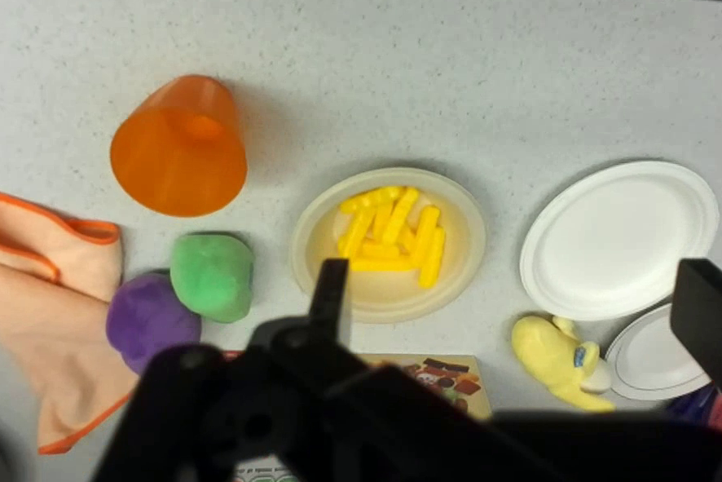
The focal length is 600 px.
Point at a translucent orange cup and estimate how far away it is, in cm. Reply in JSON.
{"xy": [177, 145], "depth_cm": 42.1}
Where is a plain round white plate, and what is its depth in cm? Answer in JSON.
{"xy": [629, 221], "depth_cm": 52.9}
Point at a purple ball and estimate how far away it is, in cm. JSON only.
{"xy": [151, 325], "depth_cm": 45.6}
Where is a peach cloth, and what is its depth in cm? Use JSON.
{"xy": [28, 259], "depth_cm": 46.2}
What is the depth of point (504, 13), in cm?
41.1
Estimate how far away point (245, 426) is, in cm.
9.9
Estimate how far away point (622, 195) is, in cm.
51.0
